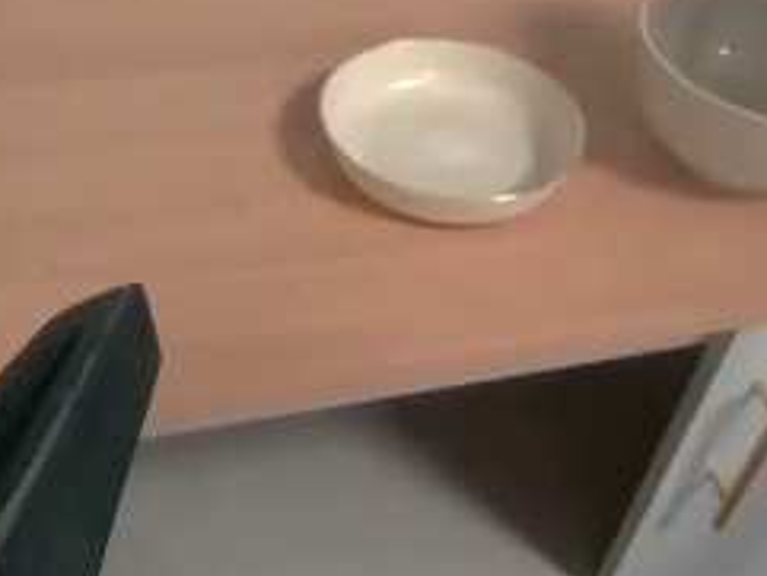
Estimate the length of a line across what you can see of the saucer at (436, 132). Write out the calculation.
Actual span ≈ 14.1 cm
Edge pixels: (323, 132), (584, 132)
Span in pixels = 584 − 323 = 261 px
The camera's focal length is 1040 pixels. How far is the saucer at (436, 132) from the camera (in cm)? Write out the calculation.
Depth = focal length × actual span ÷ span in pixels = 1040 × 14.1 ÷ 261 = 56.2 cm
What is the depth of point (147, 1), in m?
0.611
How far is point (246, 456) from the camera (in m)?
0.843
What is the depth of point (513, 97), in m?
0.594
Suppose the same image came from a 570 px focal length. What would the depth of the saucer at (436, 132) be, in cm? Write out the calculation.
Depth = focal length × actual span ÷ span in pixels = 570 × 14.1 ÷ 261 = 30.8 cm
